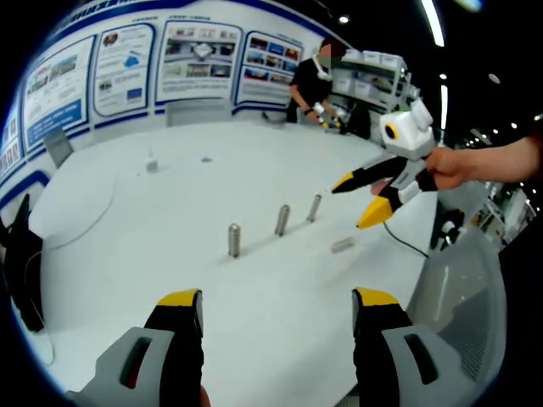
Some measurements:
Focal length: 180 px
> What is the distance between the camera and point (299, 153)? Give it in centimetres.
Around 68.7 centimetres.
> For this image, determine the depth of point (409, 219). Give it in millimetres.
Around 434 millimetres.
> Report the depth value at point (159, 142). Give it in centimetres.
Around 58.8 centimetres.
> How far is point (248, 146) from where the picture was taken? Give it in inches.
Around 25.7 inches.
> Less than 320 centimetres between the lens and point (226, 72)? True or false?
True.
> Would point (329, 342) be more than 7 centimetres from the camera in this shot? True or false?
True.
